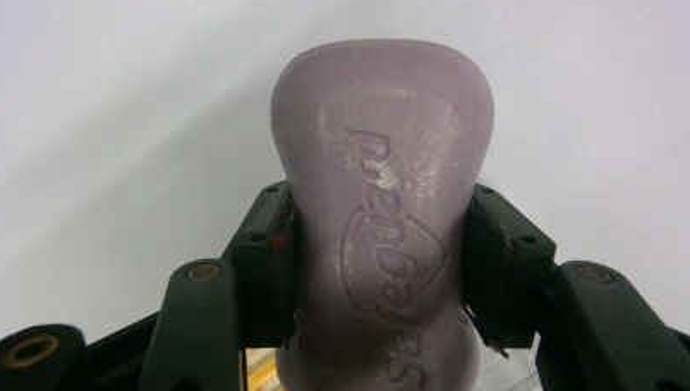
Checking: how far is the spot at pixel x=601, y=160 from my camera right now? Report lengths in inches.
7.6 in.
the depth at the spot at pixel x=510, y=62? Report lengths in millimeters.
193 mm.
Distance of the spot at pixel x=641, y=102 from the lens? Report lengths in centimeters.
19.2 cm.
